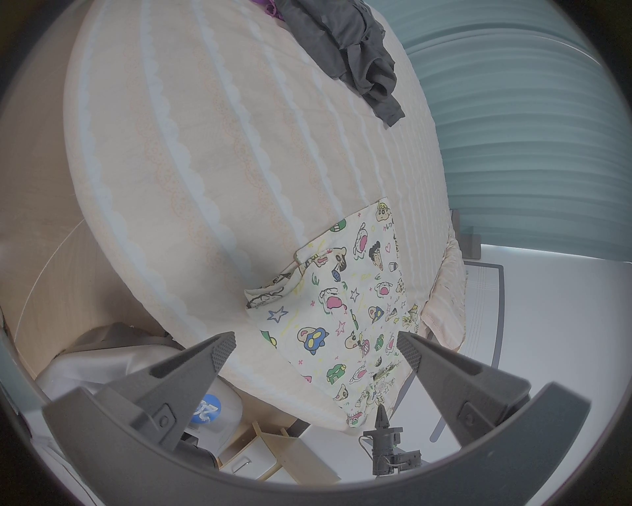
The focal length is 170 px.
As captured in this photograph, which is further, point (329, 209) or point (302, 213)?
point (329, 209)

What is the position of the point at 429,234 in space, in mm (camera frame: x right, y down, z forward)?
(465, -75, 615)

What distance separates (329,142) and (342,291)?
0.223 meters

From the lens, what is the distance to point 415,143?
1.601 feet

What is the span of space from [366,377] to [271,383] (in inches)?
9.89

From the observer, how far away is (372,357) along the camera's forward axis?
36.9 centimetres

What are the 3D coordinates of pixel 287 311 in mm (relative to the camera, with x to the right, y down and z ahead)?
(-30, 63, 177)

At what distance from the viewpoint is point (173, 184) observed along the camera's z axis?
0.374ft

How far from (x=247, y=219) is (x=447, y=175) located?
165.9 cm

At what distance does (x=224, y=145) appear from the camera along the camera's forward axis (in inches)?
5.42

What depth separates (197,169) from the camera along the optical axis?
0.125m

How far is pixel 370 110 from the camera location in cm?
29.2

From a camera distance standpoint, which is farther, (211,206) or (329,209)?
(329,209)

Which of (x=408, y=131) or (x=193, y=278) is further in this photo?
(x=408, y=131)

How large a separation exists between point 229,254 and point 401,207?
1.341ft

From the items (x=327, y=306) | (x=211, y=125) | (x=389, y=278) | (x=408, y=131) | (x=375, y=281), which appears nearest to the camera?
(x=211, y=125)

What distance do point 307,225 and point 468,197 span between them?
5.607 feet

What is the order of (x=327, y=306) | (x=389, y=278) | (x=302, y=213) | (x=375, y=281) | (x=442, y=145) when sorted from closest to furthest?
1. (x=302, y=213)
2. (x=327, y=306)
3. (x=375, y=281)
4. (x=389, y=278)
5. (x=442, y=145)

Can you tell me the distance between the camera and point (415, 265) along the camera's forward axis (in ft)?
1.683

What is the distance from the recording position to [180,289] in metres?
0.127

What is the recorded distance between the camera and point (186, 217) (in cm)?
12.5

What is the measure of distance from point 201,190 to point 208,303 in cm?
10.5

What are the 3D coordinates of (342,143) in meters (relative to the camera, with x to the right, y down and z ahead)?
(0.044, -0.175, 0.243)
